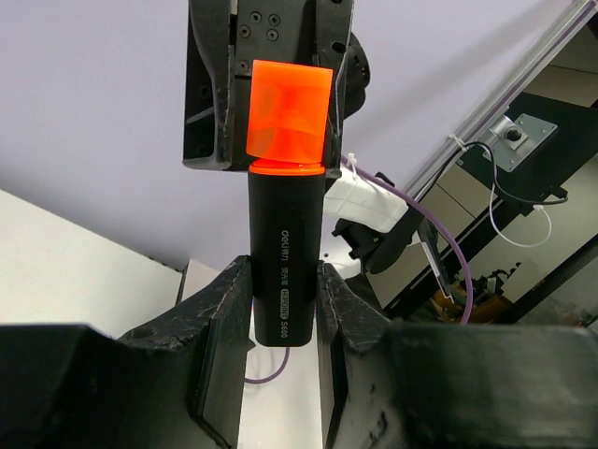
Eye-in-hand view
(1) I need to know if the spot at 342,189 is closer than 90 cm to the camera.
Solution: yes
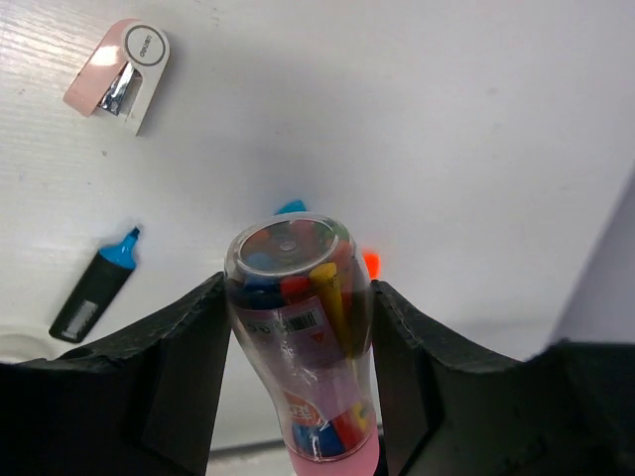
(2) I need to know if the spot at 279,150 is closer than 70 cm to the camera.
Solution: yes
